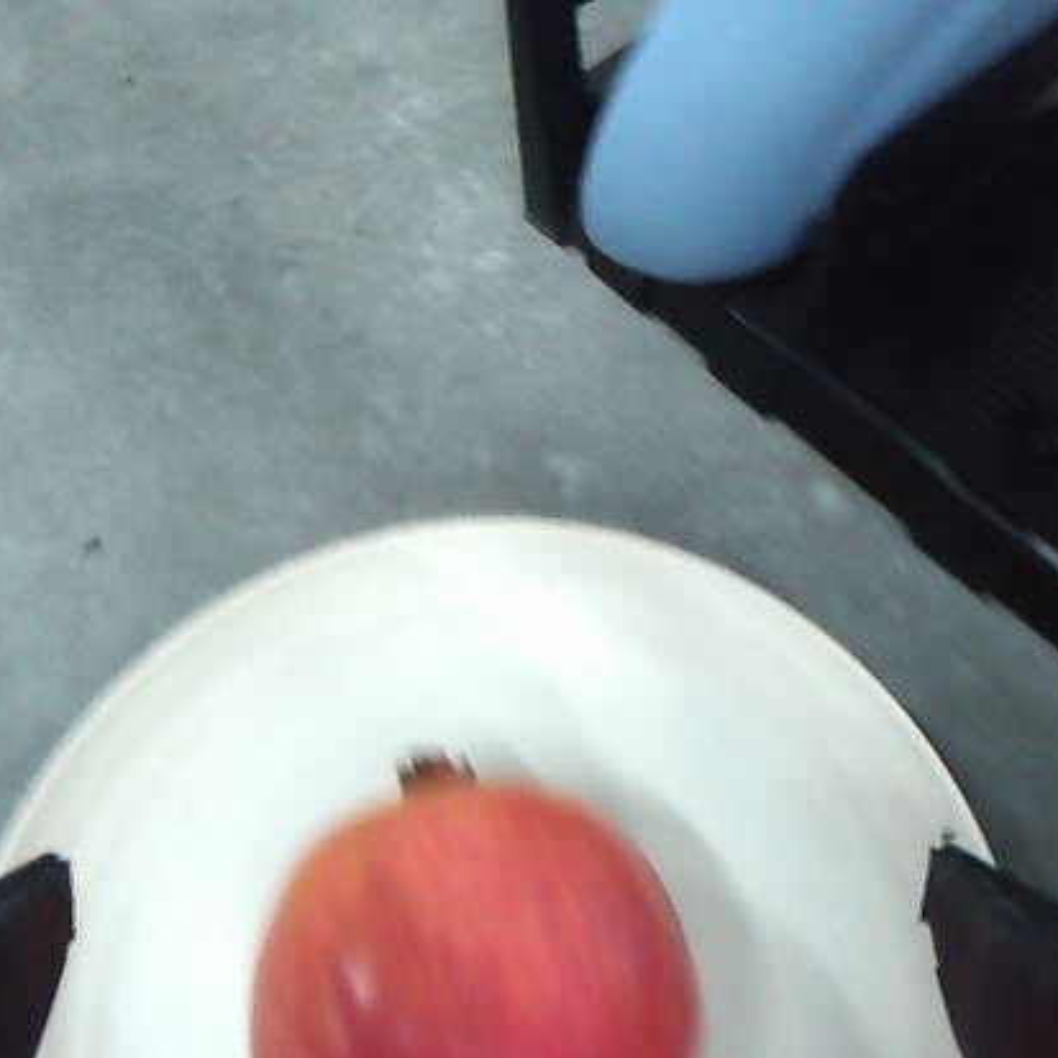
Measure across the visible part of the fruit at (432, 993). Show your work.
Real size ≈ 7.2 cm
Edge pixels: (254, 993), (695, 993)
Apparent size = 695 - 254 = 441 px
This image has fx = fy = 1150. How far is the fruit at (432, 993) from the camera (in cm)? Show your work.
Depth = focal length × real size / apparent size = 1150 × 7.2 / 441 = 18.8 cm
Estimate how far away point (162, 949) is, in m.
0.247
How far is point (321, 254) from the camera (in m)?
0.335
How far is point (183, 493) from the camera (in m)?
0.302
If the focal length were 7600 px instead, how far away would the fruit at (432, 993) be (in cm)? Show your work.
Depth = focal length × real size / apparent size = 7600 × 7.2 / 441 = 124.1 cm
